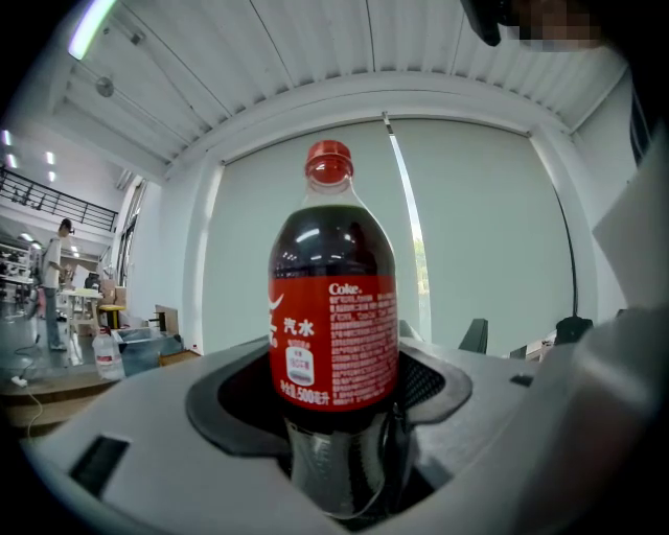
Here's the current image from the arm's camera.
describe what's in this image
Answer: A fisheye view of a red-capped Coke bottle up close at a grey and black gripper or holder, with pale blinds behind it and a person standing in a workshop-like area on the left.
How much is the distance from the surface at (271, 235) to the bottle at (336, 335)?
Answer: 1.187 m
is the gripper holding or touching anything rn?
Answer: It looks to be holding or touching a Coke bottle, though the contact isn't clearly visible.
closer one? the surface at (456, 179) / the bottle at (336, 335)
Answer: the bottle at (336, 335)
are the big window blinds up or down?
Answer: They're down, with a narrow bright gap between them.
